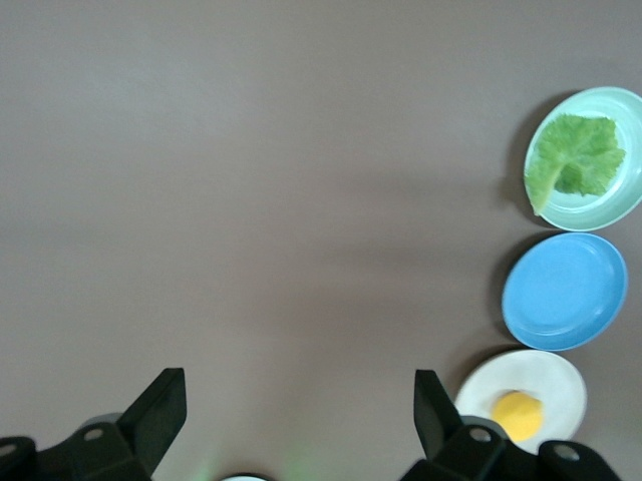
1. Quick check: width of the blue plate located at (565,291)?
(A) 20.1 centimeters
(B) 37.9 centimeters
A
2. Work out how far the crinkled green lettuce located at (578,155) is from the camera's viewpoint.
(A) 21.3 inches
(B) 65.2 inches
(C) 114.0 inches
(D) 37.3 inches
A
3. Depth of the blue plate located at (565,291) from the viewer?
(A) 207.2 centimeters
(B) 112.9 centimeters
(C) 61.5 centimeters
C
